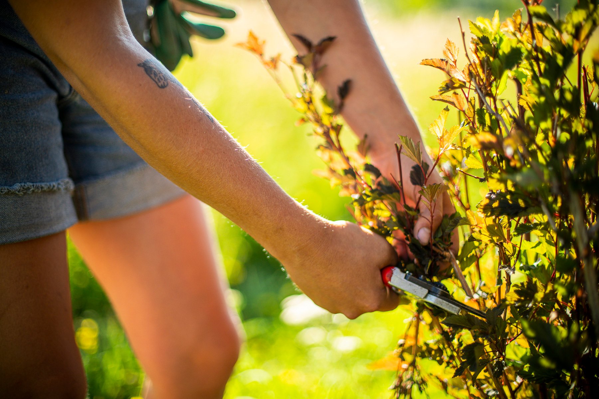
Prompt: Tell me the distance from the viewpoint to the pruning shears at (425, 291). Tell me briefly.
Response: Depth: 522mm.

